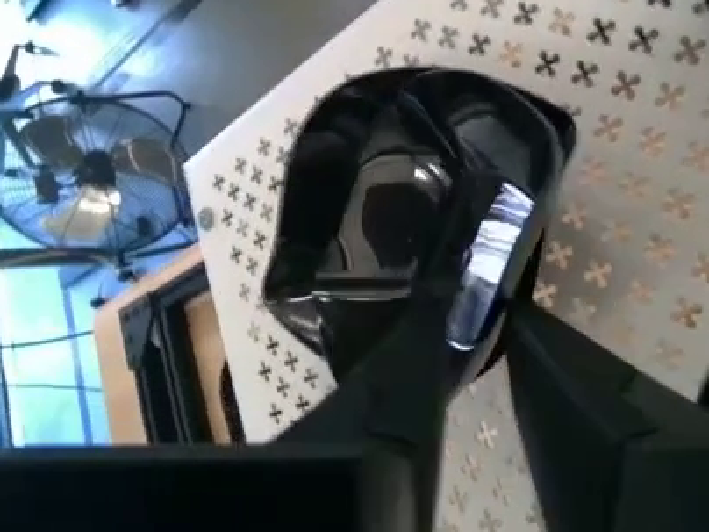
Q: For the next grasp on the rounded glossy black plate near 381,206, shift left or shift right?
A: left
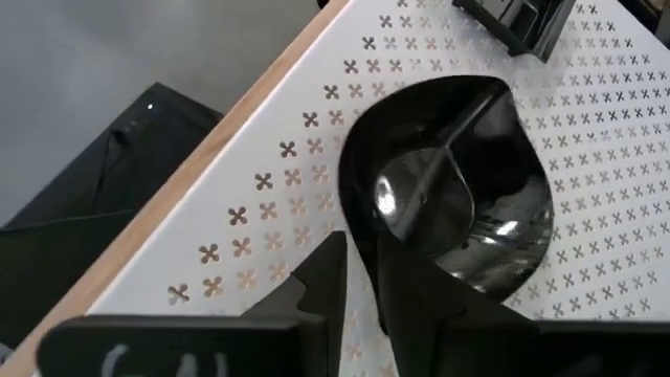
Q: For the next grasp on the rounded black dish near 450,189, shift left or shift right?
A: right
